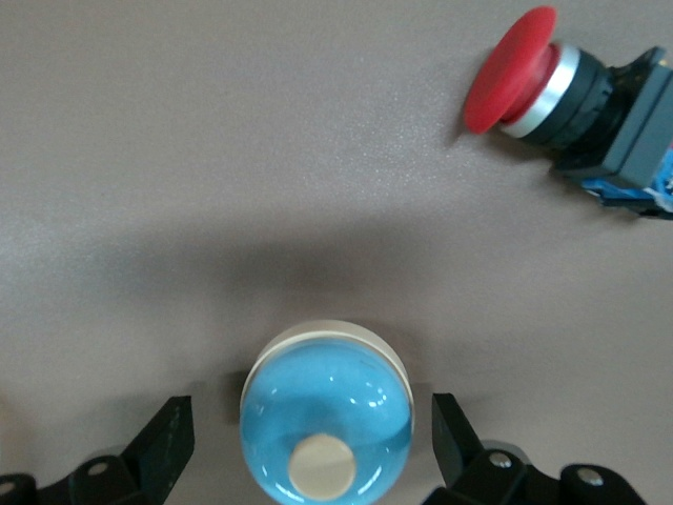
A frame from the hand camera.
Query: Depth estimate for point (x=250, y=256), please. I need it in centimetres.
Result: 14.8
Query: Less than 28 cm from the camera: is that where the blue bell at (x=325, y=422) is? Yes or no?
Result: Yes.
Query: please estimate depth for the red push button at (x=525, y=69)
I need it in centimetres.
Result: 10.6
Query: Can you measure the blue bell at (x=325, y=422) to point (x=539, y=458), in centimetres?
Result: 9.4
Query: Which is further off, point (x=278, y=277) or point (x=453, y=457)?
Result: point (x=278, y=277)
